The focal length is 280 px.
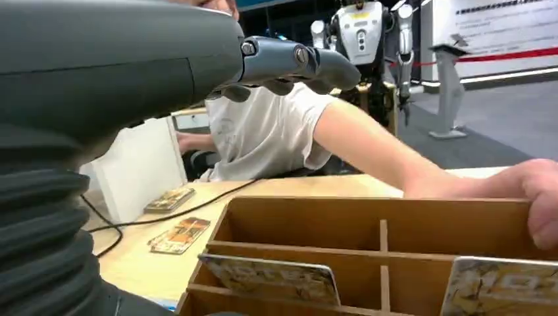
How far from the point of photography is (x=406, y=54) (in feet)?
5.168

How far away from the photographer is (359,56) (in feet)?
5.059
